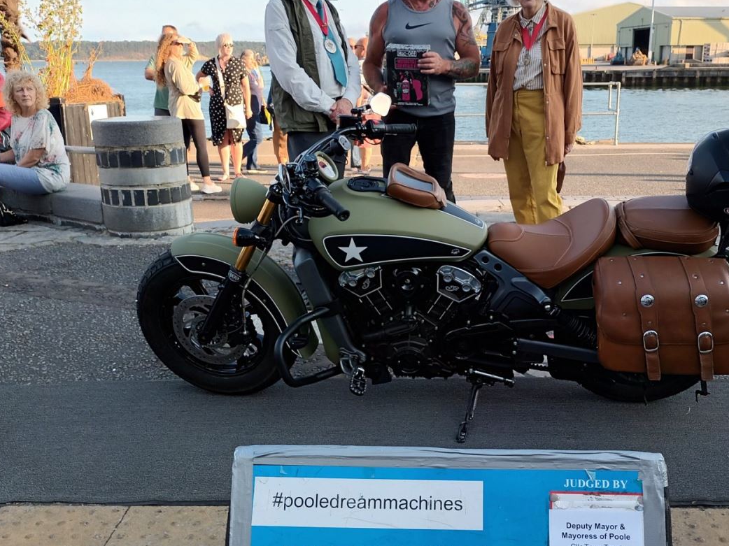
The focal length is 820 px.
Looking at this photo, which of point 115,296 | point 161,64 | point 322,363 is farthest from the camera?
point 161,64

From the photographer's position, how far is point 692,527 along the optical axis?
9.14 feet

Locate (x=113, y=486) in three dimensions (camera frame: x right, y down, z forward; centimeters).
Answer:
(-97, 83, 324)

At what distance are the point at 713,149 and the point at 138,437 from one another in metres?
2.68

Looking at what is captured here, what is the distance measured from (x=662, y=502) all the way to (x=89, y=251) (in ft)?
19.6

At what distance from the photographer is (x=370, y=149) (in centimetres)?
1224

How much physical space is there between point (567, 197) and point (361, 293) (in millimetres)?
6217

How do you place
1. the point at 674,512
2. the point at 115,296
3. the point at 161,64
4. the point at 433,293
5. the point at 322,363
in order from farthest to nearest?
the point at 161,64, the point at 115,296, the point at 322,363, the point at 433,293, the point at 674,512

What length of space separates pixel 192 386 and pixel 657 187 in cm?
755

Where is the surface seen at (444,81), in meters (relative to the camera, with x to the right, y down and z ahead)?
(0.51, -1.22, 5.27)

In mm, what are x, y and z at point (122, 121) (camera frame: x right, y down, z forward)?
(-1994, -1246, 7047)

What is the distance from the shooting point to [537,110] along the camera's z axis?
529cm

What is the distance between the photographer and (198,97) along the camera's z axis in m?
10.1

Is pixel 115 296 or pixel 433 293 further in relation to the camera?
pixel 115 296

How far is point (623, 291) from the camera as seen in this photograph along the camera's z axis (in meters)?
3.12

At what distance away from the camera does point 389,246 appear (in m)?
3.39

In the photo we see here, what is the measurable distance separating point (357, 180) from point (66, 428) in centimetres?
171

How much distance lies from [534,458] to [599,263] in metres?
1.35

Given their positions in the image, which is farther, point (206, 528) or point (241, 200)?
point (241, 200)

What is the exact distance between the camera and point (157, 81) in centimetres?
1039

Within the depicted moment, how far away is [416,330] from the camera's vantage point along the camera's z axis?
3.48 m

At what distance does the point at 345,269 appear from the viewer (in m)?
3.46

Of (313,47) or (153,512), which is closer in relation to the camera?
(153,512)
